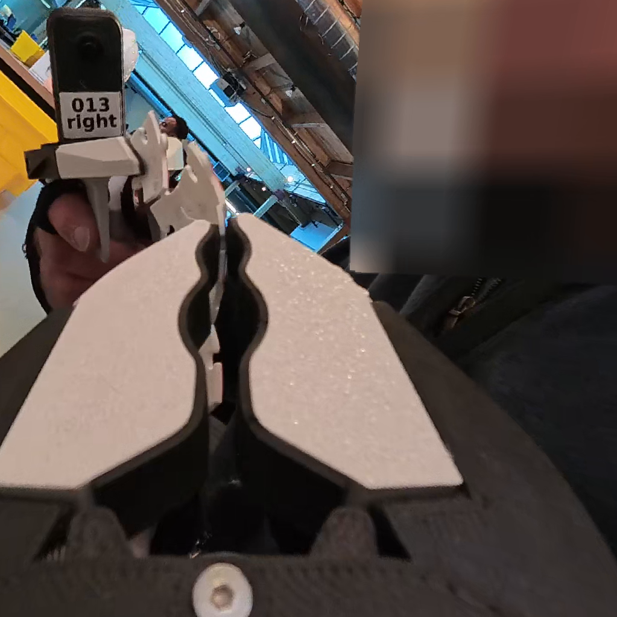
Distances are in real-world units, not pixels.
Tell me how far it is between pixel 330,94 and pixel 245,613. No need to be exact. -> 4.77 m
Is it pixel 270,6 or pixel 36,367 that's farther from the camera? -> pixel 270,6
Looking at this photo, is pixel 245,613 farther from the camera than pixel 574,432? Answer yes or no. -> no
